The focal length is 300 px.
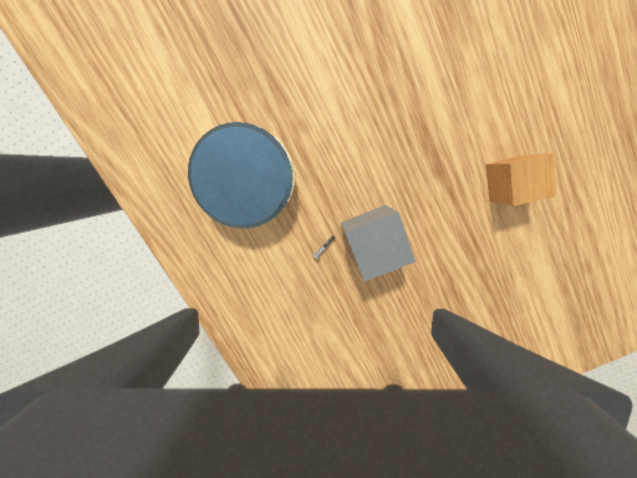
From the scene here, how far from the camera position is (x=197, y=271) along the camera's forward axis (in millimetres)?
291

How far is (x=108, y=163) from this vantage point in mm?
266

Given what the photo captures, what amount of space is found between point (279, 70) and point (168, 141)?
0.115 metres

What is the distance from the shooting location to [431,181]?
274mm

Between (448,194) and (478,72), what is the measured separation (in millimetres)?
105

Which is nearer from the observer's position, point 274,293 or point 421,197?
point 421,197

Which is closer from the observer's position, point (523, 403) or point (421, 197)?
point (523, 403)

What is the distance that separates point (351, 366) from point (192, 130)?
0.283 meters

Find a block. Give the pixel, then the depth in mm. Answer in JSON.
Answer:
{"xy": [378, 242], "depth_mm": 240}

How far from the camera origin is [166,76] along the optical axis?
25.0 centimetres

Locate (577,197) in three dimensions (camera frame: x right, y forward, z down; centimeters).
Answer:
(24.6, 28.0, -4.0)

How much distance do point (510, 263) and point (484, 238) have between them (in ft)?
0.129

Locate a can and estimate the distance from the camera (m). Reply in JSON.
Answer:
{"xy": [240, 174], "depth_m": 0.236}

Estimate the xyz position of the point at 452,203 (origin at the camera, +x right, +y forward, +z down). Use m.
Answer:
(0.127, 0.280, -0.034)

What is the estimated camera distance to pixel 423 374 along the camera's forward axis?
12.75 inches

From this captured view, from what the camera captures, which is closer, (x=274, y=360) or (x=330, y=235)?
(x=330, y=235)

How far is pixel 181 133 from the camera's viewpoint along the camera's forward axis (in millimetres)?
261

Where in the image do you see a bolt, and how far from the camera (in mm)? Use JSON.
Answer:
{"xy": [324, 247], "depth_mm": 282}

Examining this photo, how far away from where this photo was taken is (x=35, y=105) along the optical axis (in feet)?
3.533

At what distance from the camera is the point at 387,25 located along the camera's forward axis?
244 millimetres
